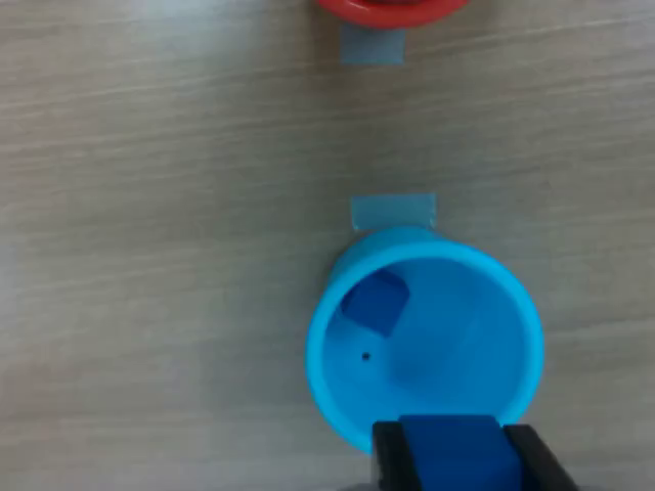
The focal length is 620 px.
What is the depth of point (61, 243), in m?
0.326
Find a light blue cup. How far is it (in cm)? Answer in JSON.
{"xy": [463, 352], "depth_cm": 32.5}
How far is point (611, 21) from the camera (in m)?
0.307
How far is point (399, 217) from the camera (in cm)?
32.6
